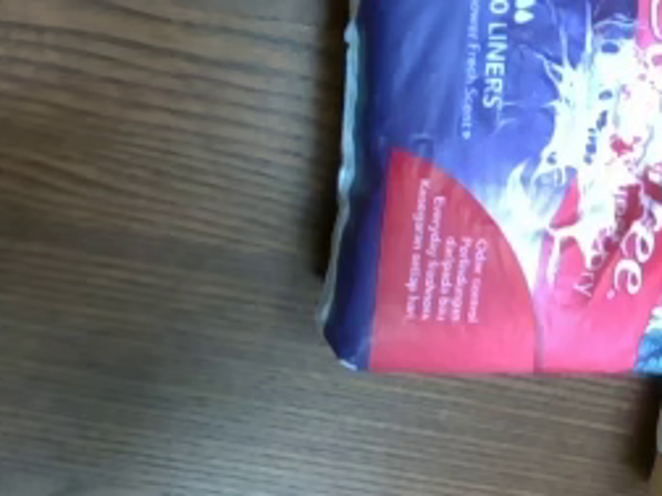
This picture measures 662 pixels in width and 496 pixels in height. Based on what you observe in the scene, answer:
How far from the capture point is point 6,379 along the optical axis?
27.9 cm

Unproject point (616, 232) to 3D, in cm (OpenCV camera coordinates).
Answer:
(7.4, -0.4, 23.1)

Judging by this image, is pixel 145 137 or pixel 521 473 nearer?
pixel 145 137

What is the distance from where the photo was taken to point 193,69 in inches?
10.50

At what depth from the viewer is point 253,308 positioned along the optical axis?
285mm

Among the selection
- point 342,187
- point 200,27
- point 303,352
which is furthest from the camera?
point 303,352

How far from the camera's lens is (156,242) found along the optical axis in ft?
0.906

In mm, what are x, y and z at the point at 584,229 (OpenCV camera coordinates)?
(66, -4, 230)

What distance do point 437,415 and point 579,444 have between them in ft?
0.175

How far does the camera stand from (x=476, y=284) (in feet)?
0.761

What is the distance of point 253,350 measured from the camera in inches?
11.32

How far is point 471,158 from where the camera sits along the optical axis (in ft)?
0.736

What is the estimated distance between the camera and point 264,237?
0.919ft

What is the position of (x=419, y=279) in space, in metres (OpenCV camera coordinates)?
(0.023, 0.009, 0.231)

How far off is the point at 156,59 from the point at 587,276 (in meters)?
0.142

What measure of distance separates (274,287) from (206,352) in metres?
0.032

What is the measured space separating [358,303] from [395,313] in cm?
1.0

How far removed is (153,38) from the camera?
0.263 metres

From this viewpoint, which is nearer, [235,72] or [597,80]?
[597,80]

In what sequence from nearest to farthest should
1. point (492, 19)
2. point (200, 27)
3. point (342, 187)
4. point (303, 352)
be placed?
1. point (492, 19)
2. point (342, 187)
3. point (200, 27)
4. point (303, 352)

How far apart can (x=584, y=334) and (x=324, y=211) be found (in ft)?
0.297

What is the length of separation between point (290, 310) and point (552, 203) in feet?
0.320

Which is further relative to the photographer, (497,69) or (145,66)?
(145,66)
